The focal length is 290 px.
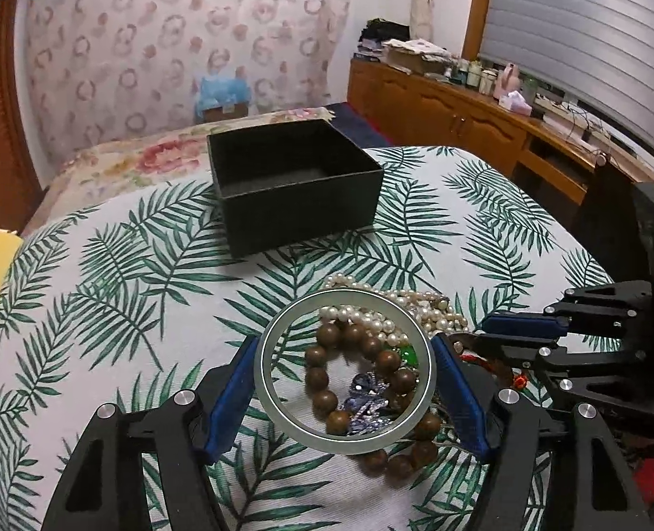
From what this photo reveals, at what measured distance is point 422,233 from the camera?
0.26 m

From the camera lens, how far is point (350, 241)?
244mm

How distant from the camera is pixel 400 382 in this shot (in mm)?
137

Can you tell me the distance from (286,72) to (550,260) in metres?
2.11

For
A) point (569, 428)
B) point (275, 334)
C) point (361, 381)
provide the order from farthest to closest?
1. point (361, 381)
2. point (275, 334)
3. point (569, 428)

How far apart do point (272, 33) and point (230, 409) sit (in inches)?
86.48

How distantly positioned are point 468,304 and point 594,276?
0.21 metres

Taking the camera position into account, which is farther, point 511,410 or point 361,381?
point 361,381

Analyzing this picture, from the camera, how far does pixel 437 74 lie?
4.534 ft

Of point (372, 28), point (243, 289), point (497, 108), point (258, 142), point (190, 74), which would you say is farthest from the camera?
point (372, 28)

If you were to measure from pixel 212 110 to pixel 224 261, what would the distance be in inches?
71.01

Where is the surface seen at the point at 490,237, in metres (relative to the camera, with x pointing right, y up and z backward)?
(0.167, 0.029, -0.266)

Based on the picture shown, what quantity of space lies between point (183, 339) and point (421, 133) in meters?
1.73

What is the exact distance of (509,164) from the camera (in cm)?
109.9

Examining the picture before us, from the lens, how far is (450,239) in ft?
0.84

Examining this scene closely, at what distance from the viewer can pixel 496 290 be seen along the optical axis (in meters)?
0.22

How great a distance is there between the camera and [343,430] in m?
0.13

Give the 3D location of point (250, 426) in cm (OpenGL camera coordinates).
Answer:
(-4.3, -8.7, -13.8)

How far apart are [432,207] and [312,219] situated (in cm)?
14.2

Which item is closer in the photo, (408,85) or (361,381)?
(361,381)

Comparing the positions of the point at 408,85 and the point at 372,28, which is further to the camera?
the point at 372,28

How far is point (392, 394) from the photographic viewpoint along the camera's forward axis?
137 mm

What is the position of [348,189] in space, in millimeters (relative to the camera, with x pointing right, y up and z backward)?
(16, 58, -218)
